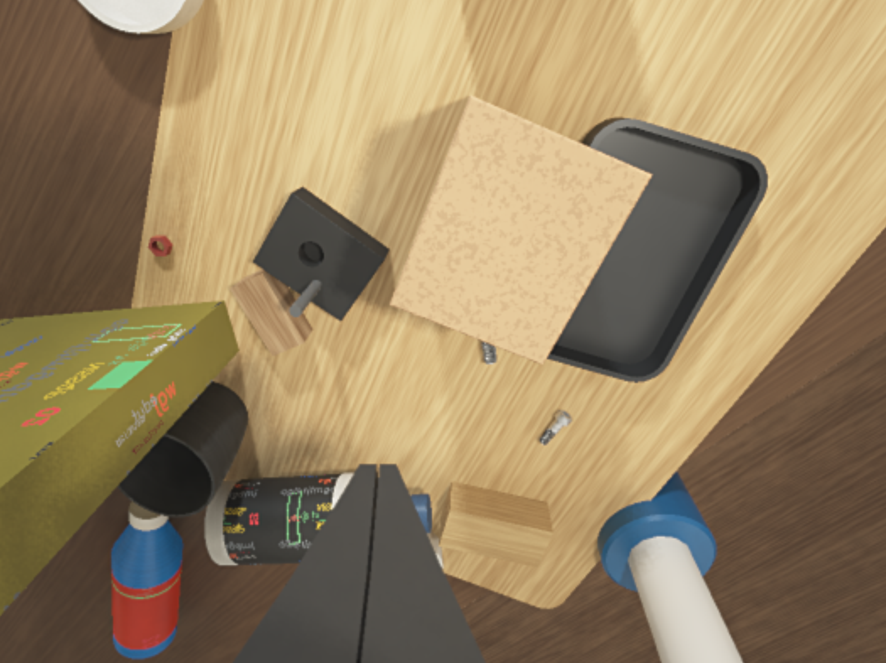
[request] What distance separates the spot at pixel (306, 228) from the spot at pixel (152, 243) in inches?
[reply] 4.6 inches
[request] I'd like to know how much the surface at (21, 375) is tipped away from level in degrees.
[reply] 90 degrees
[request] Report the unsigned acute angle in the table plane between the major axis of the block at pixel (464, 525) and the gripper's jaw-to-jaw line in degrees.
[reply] 12 degrees
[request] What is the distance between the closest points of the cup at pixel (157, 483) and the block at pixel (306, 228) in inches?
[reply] 4.4 inches
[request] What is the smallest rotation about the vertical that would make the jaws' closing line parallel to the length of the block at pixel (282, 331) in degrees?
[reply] 66 degrees
